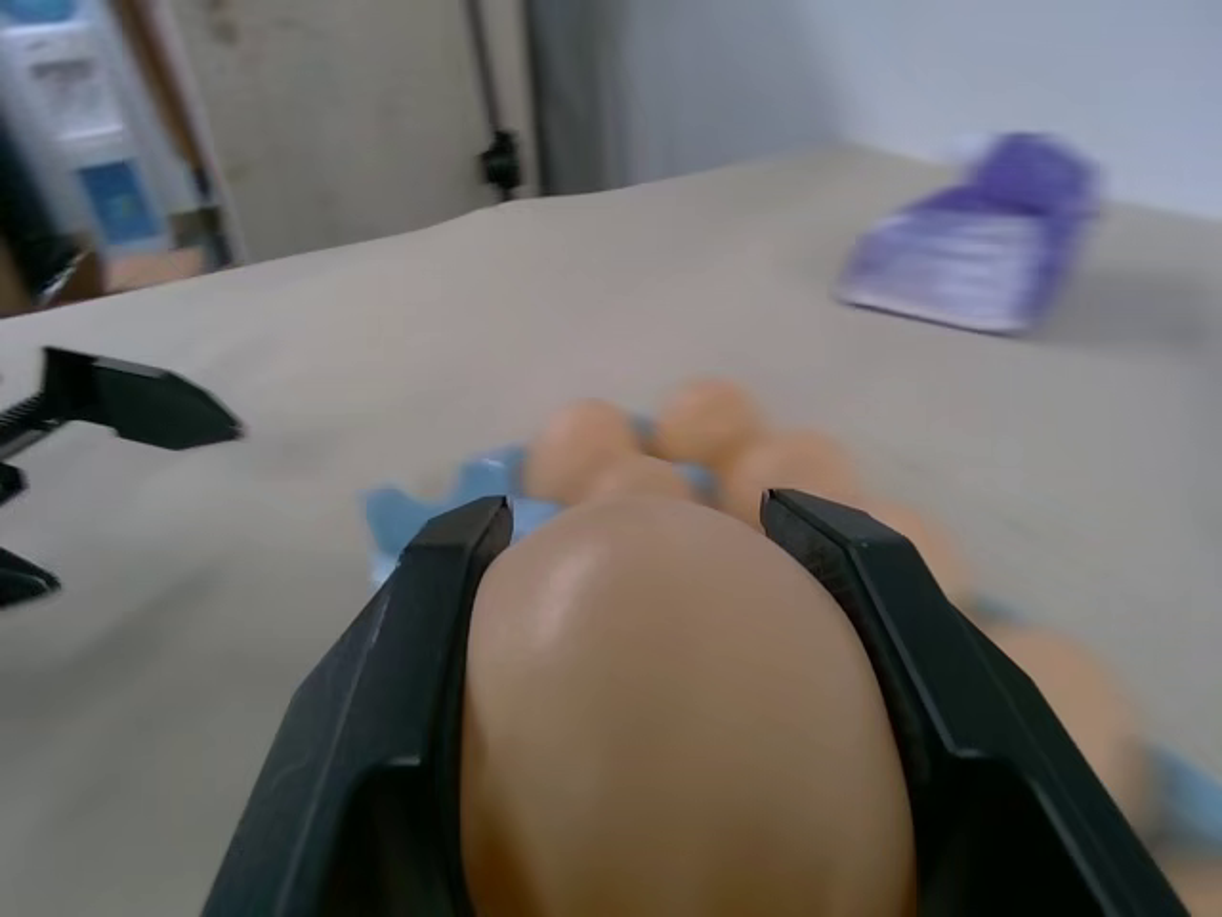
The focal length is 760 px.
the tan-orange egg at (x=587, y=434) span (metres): 0.05
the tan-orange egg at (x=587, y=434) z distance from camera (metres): 0.25
